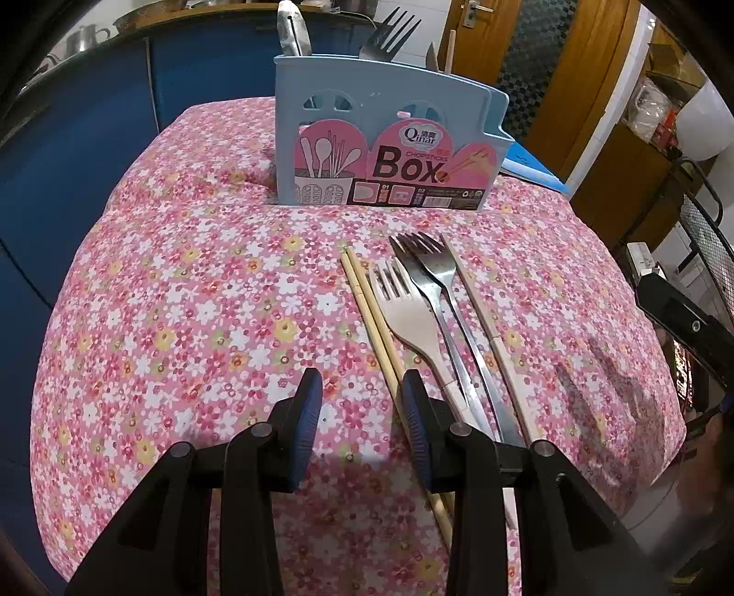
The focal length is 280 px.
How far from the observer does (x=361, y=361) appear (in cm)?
13.7

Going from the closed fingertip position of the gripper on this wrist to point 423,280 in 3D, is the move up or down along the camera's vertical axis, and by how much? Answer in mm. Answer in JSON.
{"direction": "up", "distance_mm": 50}

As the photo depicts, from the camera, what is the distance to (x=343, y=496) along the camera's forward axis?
0.326 feet

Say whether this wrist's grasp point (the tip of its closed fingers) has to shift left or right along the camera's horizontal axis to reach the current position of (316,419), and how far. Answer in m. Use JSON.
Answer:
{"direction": "left", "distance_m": 0.019}

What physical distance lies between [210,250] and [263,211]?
0.163 ft

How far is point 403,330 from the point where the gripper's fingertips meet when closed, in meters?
0.034

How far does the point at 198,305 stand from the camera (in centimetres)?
13.8

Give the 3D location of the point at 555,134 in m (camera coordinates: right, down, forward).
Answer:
(0.948, -0.862, 0.976)

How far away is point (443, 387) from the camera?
0.134 meters

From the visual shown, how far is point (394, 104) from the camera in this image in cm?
14.6

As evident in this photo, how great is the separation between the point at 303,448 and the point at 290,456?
1.1 cm

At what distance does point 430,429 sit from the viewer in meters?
0.080

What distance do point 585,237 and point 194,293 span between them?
387mm

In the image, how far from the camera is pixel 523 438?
12.3 cm

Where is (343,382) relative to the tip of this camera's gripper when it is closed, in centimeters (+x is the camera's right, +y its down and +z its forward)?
(-1.0, 0.1, -0.1)

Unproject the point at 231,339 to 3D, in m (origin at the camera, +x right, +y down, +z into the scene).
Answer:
(-0.068, 0.017, 0.132)

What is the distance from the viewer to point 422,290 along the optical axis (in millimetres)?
163

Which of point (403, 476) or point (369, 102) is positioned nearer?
point (403, 476)

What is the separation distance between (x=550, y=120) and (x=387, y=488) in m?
1.574

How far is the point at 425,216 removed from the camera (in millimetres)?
210

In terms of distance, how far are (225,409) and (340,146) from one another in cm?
17.0

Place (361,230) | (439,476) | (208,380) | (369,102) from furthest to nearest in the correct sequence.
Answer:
(361,230)
(369,102)
(208,380)
(439,476)

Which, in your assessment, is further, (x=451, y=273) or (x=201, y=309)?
(x=451, y=273)

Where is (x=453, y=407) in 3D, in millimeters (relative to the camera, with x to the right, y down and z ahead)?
(44, 50, 129)

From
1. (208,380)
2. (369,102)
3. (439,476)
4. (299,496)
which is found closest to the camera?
(439,476)

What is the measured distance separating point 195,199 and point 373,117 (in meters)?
0.173

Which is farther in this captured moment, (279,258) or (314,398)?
(279,258)
